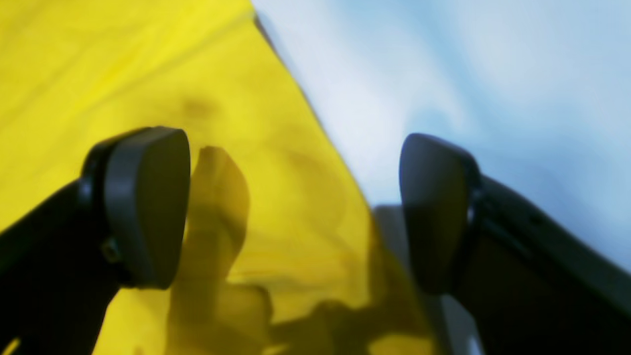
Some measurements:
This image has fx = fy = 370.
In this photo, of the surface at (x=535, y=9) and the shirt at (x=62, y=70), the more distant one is the shirt at (x=62, y=70).
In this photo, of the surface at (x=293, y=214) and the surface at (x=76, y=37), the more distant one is the surface at (x=76, y=37).
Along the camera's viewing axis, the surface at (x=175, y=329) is 139 millimetres out.
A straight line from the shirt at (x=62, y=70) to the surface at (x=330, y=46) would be 121 millimetres long.
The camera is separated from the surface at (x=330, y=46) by 143 millimetres.
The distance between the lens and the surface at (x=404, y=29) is 139 millimetres.
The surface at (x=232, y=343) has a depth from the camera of 135 millimetres.
